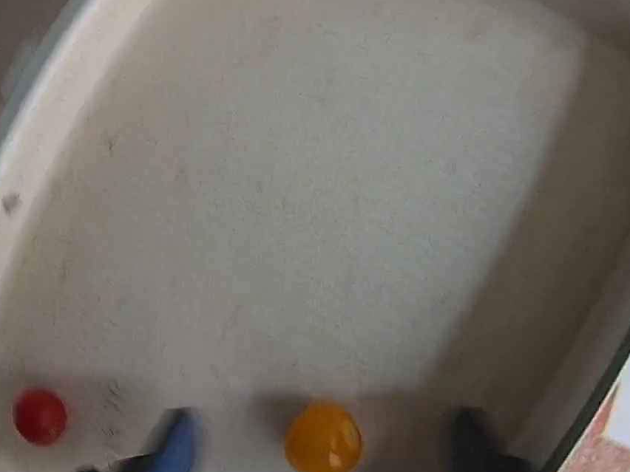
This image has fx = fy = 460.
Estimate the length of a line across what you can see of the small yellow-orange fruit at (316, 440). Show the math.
True span ≈ 2.3 cm
Edge pixels: (285, 440), (363, 440)
Span in the image = 363 - 285 = 78 px
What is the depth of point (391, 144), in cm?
13.2
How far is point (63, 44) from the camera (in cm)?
12.7
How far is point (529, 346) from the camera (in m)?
0.12
